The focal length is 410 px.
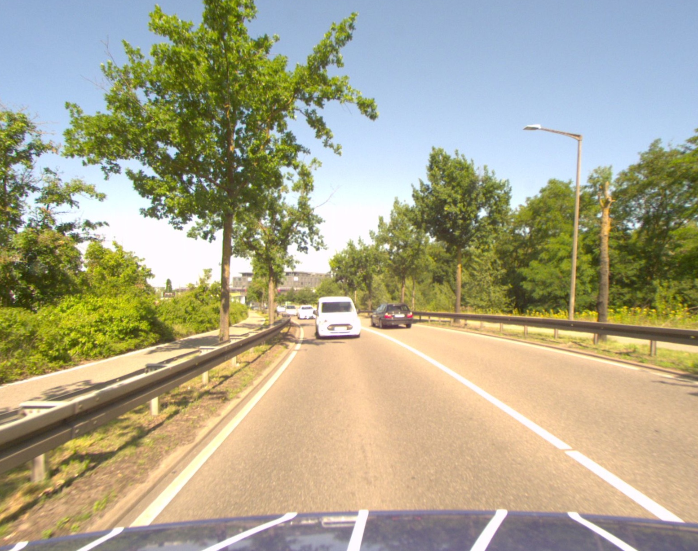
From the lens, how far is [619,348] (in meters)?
11.0

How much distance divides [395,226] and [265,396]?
2955cm

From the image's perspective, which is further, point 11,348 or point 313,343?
point 313,343

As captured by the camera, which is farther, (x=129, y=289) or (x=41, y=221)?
(x=129, y=289)

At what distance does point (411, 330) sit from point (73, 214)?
49.6 ft

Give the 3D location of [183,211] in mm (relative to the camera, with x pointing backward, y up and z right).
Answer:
(-8909, 1330, -3458)

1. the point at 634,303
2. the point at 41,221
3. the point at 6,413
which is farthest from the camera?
the point at 634,303

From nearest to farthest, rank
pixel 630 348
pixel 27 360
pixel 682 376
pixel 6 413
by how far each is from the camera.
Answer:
pixel 6 413 < pixel 682 376 < pixel 27 360 < pixel 630 348

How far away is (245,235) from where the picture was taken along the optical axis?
20.1 m

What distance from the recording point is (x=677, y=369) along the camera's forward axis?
7781mm

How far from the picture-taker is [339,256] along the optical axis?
5829cm

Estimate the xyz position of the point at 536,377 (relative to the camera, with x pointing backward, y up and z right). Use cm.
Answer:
(-800, -208, 382)

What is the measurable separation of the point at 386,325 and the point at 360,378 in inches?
502

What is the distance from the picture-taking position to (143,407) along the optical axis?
4.36m

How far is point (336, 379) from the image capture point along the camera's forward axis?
28.4ft

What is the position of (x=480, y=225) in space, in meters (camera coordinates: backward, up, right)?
(-23.22, 2.78, 7.54)

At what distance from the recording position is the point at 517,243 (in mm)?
40065

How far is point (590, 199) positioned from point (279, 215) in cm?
2390

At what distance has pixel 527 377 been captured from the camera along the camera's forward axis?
8.08 meters

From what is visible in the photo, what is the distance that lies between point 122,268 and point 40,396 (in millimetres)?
10783

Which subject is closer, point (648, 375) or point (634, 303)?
point (648, 375)

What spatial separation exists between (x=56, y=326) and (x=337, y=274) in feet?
157

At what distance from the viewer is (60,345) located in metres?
9.51
